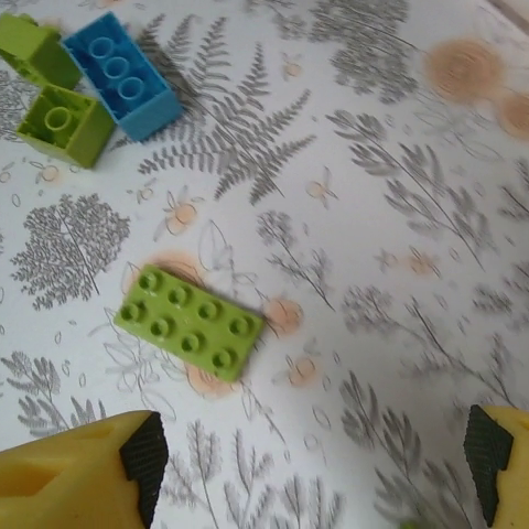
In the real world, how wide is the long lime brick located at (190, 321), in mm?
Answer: The width across the long lime brick located at (190, 321) works out to 33 mm.
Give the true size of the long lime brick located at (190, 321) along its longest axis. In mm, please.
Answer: Physically, the long lime brick located at (190, 321) is about 64 mm in length.
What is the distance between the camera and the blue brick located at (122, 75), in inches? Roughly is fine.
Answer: The distance between the lens and the blue brick located at (122, 75) is 9 in.
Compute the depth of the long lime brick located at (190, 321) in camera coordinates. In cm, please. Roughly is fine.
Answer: In this image, the depth of the long lime brick located at (190, 321) is roughly 19 cm.
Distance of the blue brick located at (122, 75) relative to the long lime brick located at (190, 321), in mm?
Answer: The blue brick located at (122, 75) lies at a distance from the long lime brick located at (190, 321) of about 130 mm.
